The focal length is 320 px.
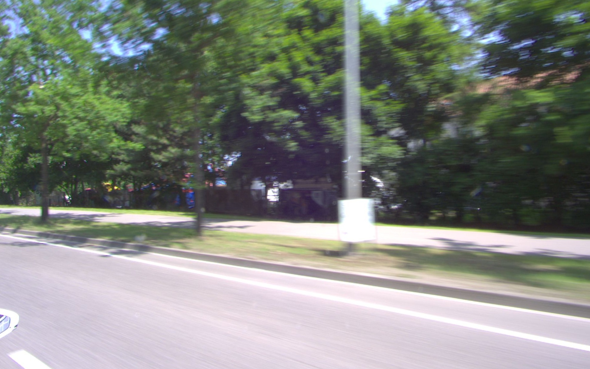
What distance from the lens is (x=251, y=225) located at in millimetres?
12182

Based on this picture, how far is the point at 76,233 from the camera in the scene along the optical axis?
10.6 m

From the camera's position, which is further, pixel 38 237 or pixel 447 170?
pixel 447 170

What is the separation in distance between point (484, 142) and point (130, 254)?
48.0ft

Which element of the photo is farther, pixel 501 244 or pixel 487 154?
pixel 487 154

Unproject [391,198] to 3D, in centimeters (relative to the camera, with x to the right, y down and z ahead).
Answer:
(538, 74, 1764)

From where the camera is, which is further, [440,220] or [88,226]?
[440,220]

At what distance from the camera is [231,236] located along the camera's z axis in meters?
9.50

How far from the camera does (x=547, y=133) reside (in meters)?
9.73

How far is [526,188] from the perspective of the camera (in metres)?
11.6

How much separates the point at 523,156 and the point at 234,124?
13.3m

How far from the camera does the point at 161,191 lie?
3087 centimetres

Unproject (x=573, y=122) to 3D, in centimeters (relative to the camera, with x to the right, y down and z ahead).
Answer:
(839, -180, 949)

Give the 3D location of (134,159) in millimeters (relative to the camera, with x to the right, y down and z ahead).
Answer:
(-12839, -1951, 25846)

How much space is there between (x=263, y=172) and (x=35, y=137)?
32.2 ft

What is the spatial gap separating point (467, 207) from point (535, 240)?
5.27 metres

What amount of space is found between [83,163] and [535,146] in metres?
35.4

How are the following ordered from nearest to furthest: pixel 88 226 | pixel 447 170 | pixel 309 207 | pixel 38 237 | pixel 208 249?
pixel 208 249 → pixel 38 237 → pixel 88 226 → pixel 447 170 → pixel 309 207

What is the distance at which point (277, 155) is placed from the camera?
15033mm

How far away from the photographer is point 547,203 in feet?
39.9

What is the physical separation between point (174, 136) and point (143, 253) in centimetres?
1845

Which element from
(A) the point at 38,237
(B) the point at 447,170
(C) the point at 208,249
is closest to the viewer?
(C) the point at 208,249

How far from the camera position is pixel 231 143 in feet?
58.5
